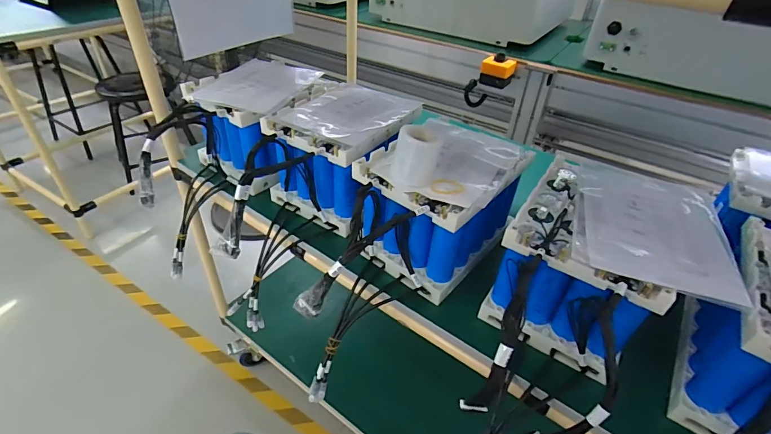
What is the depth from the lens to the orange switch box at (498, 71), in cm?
108.9
